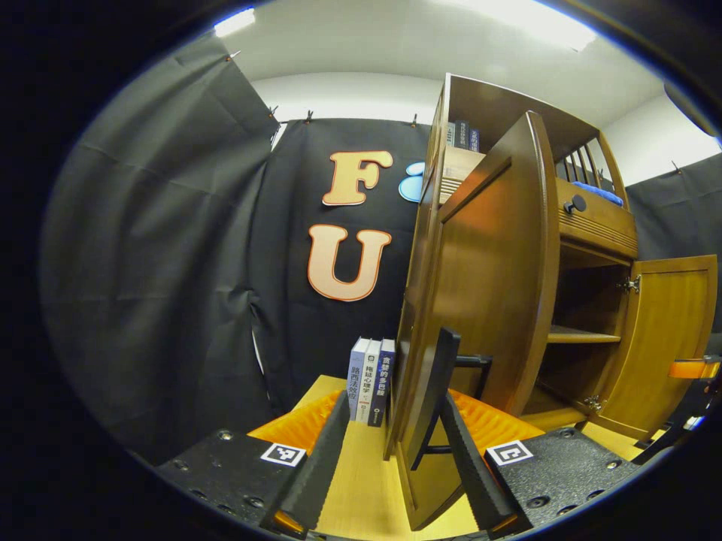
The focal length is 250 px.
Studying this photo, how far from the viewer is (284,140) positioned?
90.7 cm

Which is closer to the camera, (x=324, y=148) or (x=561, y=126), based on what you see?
(x=561, y=126)

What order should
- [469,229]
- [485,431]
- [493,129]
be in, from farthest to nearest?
[493,129]
[469,229]
[485,431]

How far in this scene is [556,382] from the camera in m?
0.48

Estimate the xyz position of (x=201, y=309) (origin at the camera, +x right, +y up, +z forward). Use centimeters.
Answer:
(-57.9, -15.4, 71.5)

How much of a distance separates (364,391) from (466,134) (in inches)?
33.80

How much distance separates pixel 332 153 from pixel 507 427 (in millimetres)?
1076

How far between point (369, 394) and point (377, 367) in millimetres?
95

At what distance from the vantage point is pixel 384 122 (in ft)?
2.97

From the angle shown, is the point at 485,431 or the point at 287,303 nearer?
the point at 485,431

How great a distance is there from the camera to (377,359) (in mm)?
556

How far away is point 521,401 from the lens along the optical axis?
111 millimetres

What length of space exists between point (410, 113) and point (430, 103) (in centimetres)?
15.0

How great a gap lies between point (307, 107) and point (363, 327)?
4.166 ft

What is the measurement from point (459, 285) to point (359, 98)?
127.3 cm

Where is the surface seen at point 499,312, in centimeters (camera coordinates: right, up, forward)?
(10.8, -3.8, 16.4)

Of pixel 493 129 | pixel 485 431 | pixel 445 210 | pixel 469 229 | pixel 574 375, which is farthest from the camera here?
pixel 493 129

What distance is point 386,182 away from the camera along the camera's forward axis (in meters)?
0.88

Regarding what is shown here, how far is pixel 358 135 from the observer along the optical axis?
910mm

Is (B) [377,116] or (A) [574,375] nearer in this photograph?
(A) [574,375]

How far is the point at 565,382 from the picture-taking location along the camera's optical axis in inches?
17.67

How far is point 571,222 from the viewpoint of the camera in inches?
11.75

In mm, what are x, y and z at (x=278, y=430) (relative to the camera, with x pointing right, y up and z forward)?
(-44, -87, 88)
